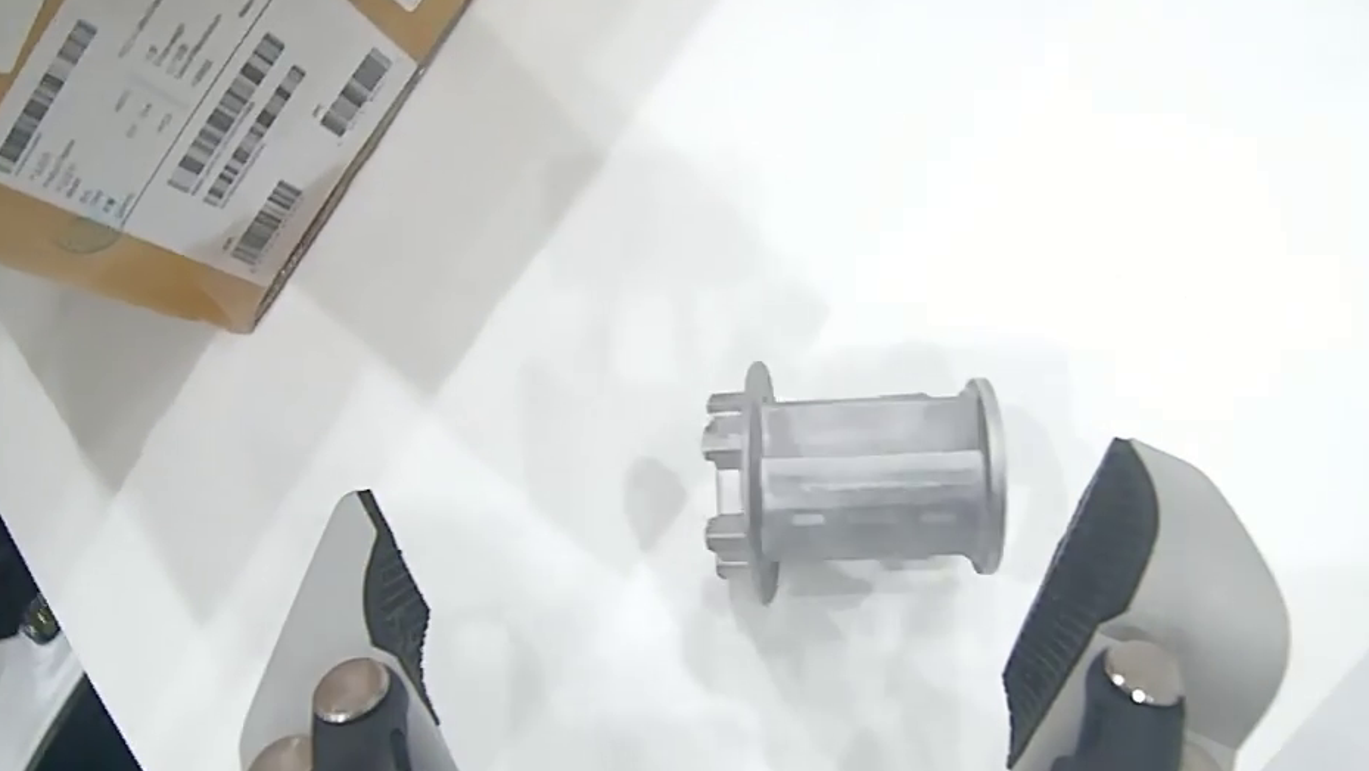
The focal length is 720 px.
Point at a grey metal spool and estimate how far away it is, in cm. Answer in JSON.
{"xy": [899, 476], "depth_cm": 15.6}
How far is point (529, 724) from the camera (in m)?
0.229
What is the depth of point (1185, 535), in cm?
8.4
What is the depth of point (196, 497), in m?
0.277
